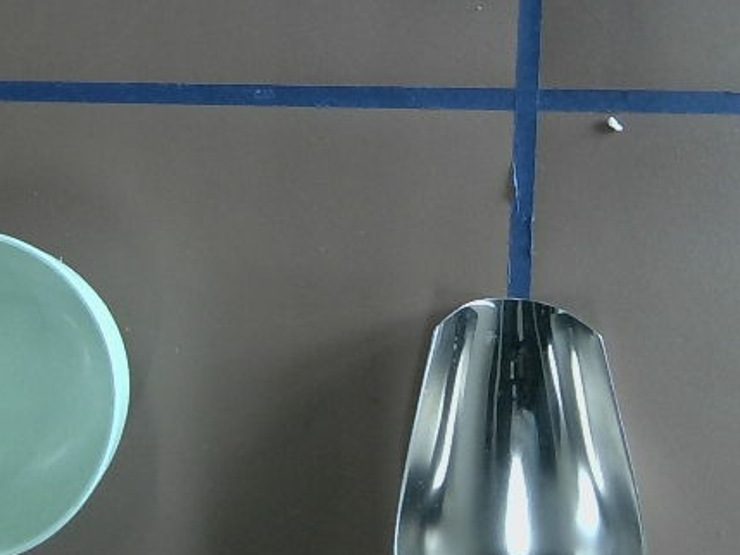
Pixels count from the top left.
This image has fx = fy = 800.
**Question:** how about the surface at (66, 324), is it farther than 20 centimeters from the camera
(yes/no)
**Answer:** yes

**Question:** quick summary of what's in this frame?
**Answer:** A shiny metal scoop and part of a pale green round container over a brown surface marked with crossing blue strips, with a small white bit near the top right.

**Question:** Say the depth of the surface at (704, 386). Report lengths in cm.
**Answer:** 34.8 centimeters

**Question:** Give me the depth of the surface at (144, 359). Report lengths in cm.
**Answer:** 37.4 centimeters

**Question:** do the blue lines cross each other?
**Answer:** Yes, near the top right.

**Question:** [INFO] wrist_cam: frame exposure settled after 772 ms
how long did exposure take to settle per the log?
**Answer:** It took 772 ms to settle.

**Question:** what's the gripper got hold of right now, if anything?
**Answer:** No fingers are visible, but a shiny metal scoop comes in from the bottom edge, apparently held or mounted there, and it looks empty.

